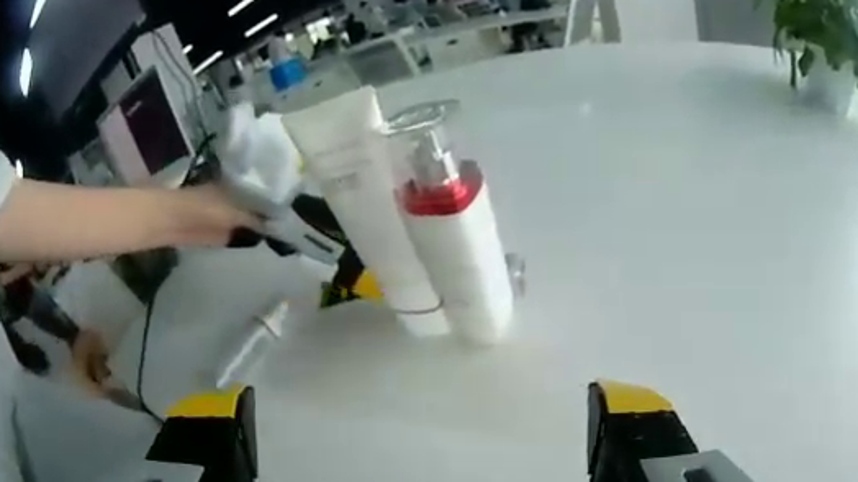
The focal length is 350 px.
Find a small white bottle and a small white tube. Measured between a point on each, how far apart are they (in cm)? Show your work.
Small white bottle: pixel (442, 190), depth ≈ 17.3 cm
Small white tube: pixel (336, 136), depth ≈ 17.7 cm
Gap in the image plane ≈ 6.4 cm
Depth gap = 17.7 − 17.3 = 0.4 cm
Distance = √(gap in the image plane² + depth gap²) = √(6.4² + 0.4²) = 6.4 cm
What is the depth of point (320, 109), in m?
0.170
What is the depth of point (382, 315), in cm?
30.4
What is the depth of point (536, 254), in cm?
29.8
